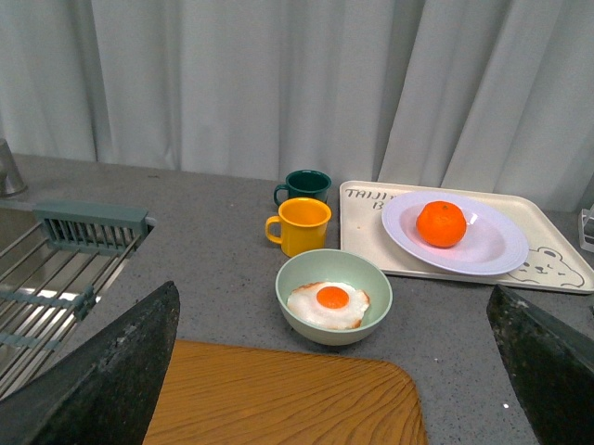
whats closer to the camera pixel (523, 404) or the metal sink rack at (45, 278)
pixel (523, 404)

